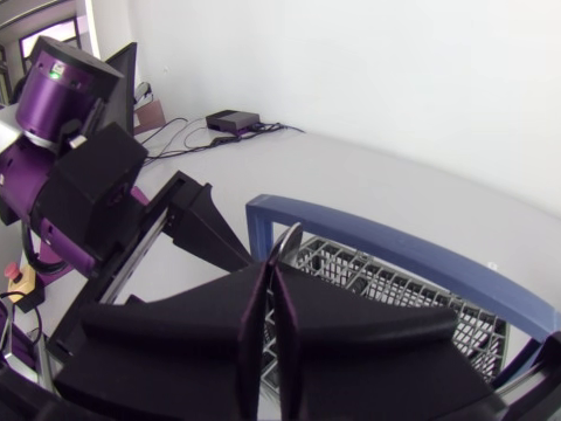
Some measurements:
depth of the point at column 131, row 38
1805 mm.

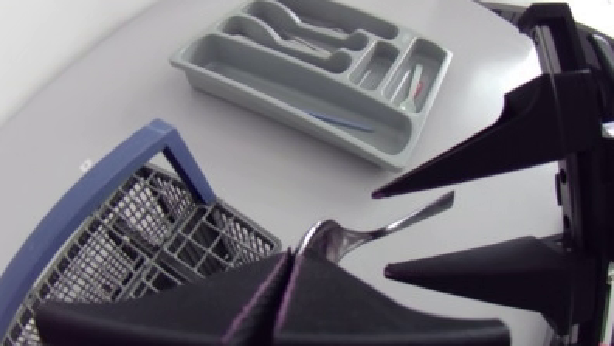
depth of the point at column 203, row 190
245 mm.

